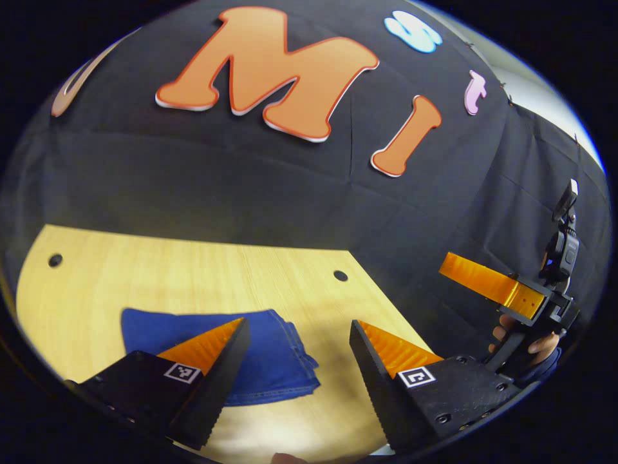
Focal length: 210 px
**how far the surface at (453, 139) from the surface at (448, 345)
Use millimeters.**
1076 millimeters

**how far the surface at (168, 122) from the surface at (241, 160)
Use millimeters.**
179 millimeters

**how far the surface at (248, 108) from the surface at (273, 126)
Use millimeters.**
67 millimeters

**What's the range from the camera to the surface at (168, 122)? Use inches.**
10 inches

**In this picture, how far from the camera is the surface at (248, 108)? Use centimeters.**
29 centimeters

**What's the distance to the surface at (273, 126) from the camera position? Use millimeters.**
343 millimeters

